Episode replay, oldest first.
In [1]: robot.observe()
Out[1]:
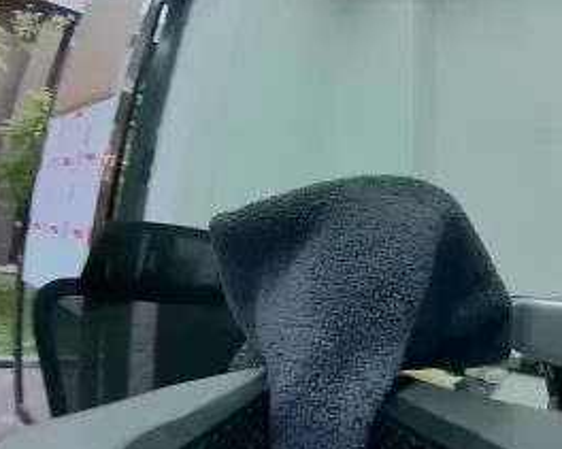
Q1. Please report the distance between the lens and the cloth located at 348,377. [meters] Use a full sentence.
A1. The cloth located at 348,377 is at a depth of 0.077 m.

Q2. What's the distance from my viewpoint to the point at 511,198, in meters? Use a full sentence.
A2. The distance between the lens and the point at 511,198 is 0.906 m.

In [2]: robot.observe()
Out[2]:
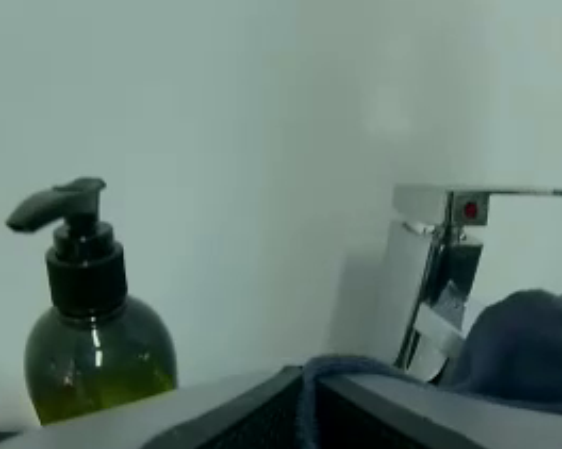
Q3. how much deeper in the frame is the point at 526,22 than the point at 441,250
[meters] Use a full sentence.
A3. Seen from the camera, the point at 526,22 lies further off than the point at 441,250 by about 0.082 m.

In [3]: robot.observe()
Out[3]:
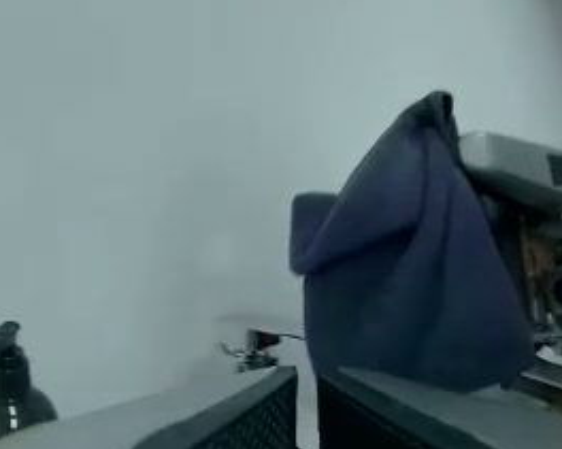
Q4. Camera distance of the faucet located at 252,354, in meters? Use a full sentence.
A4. From where the picture was taken, the faucet located at 252,354 is about 0.237 m away.

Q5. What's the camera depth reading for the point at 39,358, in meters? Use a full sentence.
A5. Seen from the camera, the point at 39,358 lies at a depth of 0.220 m.

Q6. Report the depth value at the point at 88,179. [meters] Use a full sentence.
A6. The z-distance from the camera to the point at 88,179 is 0.232 m.

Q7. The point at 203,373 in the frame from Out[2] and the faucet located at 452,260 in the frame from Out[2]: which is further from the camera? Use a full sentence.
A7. For the point at 203,373 in the frame from Out[2] versus the faucet located at 452,260 in the frame from Out[2], the deeper object is the point at 203,373 in the frame from Out[2].

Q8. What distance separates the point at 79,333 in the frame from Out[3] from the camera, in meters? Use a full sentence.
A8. The depth at the point at 79,333 in the frame from Out[3] is 0.239 m.

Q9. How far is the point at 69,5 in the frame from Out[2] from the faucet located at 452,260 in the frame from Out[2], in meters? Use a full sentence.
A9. The actual distance between the point at 69,5 in the frame from Out[2] and the faucet located at 452,260 in the frame from Out[2] is close to 0.238 m.

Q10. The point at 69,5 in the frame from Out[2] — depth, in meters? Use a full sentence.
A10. The distance from the camera to the point at 69,5 in the frame from Out[2] is 0.122 m.

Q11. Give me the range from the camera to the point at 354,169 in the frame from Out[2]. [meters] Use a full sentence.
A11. The camera is separated from the point at 354,169 in the frame from Out[2] by 0.213 m.

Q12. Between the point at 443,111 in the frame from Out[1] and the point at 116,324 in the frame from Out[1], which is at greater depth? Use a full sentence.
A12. Given the point at 443,111 in the frame from Out[1] and the point at 116,324 in the frame from Out[1], the farther one from the lens is the point at 443,111 in the frame from Out[1].

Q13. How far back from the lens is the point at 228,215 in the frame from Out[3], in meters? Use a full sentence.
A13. The point at 228,215 in the frame from Out[3] sits 0.307 m from the camera.

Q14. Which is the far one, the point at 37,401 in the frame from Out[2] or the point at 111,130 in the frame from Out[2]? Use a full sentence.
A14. Comparing the point at 37,401 in the frame from Out[2] with the point at 111,130 in the frame from Out[2], the object at greater depth is the point at 111,130 in the frame from Out[2].

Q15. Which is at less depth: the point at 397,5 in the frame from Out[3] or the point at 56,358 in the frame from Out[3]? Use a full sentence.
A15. Looking at the point at 397,5 in the frame from Out[3] and the point at 56,358 in the frame from Out[3], what sits nearer the lens is the point at 56,358 in the frame from Out[3].

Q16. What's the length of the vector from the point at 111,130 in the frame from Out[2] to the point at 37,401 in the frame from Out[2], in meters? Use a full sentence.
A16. The real-world distance between the point at 111,130 in the frame from Out[2] and the point at 37,401 in the frame from Out[2] is approximately 0.125 m.

